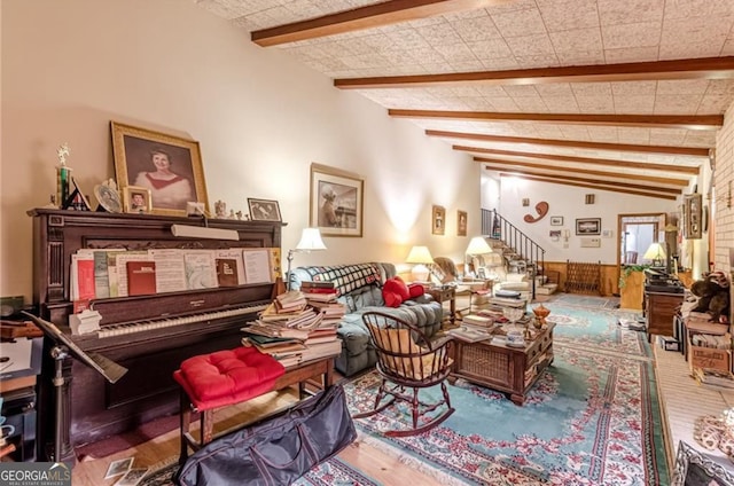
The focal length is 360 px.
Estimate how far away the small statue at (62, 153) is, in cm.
230.9
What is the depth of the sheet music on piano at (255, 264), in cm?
319.7
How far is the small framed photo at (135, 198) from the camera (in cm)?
266.6
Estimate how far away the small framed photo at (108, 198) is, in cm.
244.1
